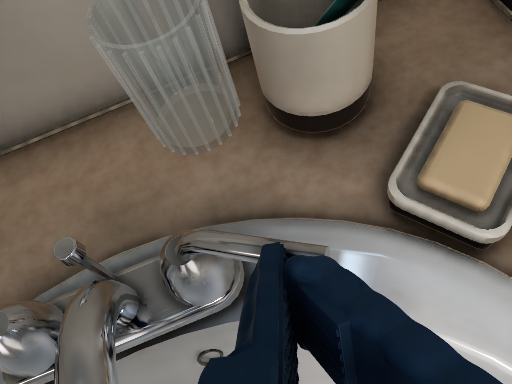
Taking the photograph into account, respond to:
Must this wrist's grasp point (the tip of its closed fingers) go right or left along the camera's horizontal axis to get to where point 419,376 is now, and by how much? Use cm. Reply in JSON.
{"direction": "right", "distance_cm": 2.6}

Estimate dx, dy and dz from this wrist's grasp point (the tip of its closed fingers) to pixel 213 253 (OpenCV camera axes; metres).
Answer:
(-0.037, -0.008, 0.014)

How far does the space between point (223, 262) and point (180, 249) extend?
3.5 centimetres

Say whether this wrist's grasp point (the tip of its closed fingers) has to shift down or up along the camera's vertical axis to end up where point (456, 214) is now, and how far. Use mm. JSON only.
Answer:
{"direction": "up", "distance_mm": 24}

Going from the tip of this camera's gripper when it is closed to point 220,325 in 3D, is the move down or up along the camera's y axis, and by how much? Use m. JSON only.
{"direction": "down", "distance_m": 0.046}

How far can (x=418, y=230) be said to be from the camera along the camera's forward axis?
29.1 cm

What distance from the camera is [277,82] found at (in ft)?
0.971

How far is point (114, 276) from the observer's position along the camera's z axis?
0.905 feet

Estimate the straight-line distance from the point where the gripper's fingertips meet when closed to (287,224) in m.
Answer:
0.096

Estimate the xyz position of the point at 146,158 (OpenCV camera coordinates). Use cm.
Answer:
(-9.1, -2.8, 36.2)

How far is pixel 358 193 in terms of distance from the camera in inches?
12.27

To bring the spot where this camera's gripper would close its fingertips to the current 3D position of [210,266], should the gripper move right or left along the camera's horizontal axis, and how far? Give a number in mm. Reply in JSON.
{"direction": "left", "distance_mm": 41}

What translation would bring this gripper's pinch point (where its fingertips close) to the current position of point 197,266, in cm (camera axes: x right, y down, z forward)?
(-4.8, 0.2, 3.8)

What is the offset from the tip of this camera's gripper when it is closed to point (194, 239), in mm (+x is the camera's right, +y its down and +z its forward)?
(-47, -14, 18)

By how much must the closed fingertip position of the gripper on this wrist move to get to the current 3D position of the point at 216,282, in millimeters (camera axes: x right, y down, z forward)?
(-38, 13, 49)

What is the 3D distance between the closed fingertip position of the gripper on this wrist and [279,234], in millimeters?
92

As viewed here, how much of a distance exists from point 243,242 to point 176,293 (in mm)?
68

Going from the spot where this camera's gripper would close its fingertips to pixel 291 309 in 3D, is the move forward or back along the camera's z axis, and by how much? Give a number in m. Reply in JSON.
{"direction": "back", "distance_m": 0.027}

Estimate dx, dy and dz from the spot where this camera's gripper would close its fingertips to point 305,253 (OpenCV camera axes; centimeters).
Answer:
(0.6, -1.1, -0.5)
